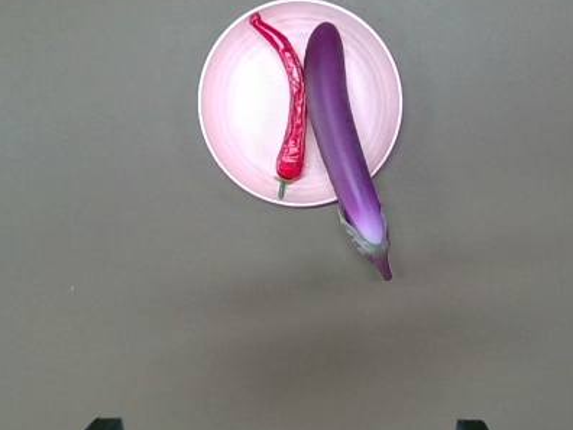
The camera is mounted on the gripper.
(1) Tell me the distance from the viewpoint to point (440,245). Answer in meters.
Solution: 0.570 meters.
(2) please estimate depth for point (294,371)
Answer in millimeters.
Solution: 601 millimeters.
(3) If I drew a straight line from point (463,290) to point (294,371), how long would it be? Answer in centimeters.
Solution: 20.0 centimeters.
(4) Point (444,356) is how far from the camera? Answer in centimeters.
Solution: 58.5 centimeters.
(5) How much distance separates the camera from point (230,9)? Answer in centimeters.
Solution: 55.9 centimeters.
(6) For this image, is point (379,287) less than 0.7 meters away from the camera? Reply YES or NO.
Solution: YES.
